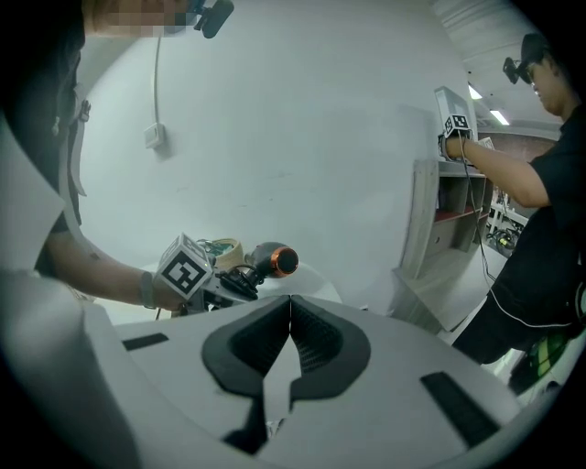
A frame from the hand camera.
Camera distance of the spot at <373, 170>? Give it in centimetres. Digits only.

48.8

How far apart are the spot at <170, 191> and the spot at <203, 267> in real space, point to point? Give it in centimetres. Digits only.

55.9

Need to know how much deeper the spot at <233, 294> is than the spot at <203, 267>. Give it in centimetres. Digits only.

5.3

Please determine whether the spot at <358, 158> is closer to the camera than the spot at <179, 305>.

Nope.

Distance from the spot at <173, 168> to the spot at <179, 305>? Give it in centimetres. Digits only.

56.6

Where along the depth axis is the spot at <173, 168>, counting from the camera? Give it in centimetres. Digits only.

43.7

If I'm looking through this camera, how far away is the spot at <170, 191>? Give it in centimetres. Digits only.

47.4

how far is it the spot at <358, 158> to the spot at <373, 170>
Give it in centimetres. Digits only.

8.1

